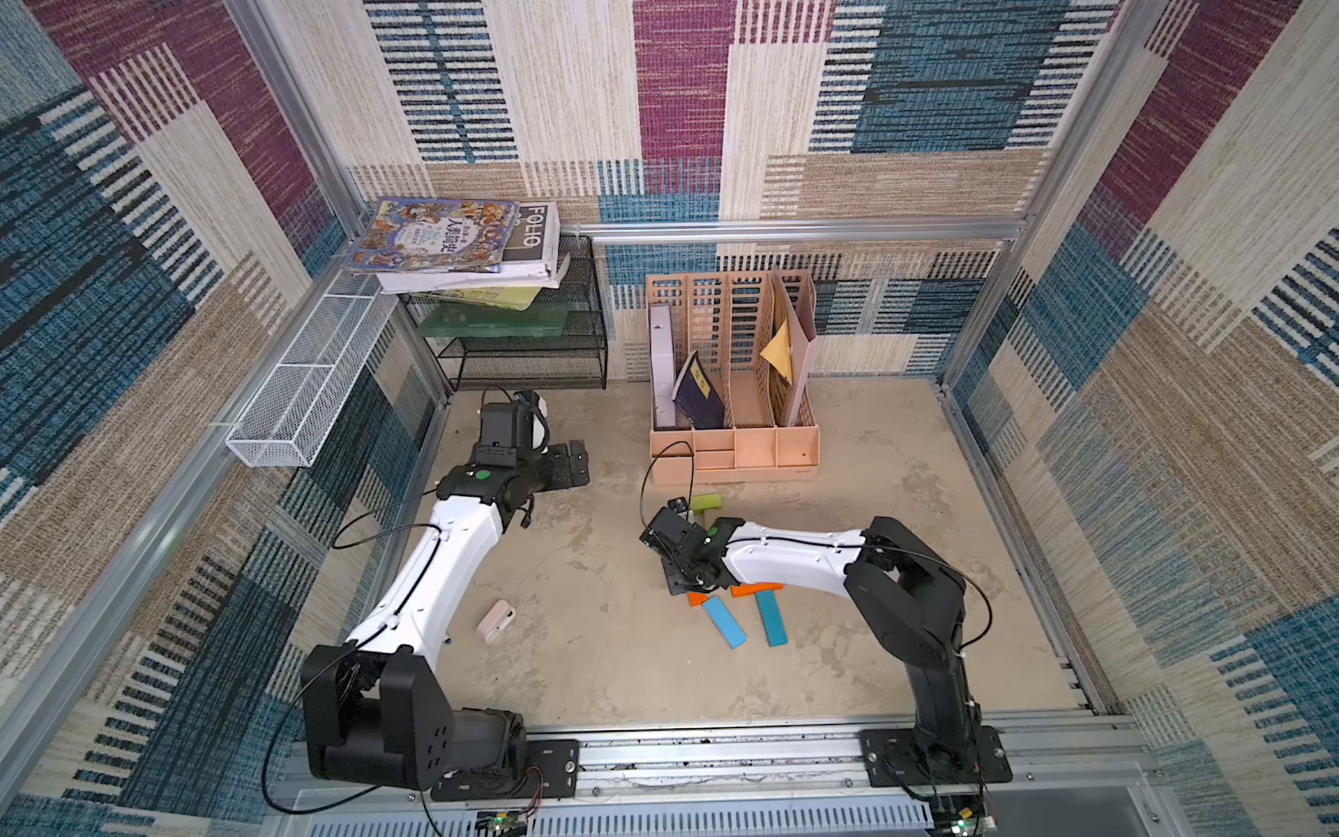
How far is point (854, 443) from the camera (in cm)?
113.5
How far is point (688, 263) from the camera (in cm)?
104.0
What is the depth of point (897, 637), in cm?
50.9
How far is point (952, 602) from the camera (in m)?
0.53
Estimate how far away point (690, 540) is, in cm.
73.1
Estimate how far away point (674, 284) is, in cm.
107.4
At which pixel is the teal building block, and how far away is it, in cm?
(774, 629), 87.6 cm
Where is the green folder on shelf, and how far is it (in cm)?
(466, 318), 99.2 cm
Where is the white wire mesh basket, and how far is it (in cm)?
(291, 414), 72.1 cm
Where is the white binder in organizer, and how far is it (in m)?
(661, 314), 1.065 m
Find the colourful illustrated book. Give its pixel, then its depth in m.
(418, 235), 0.829 m
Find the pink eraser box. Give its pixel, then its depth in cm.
(491, 628), 85.5 cm
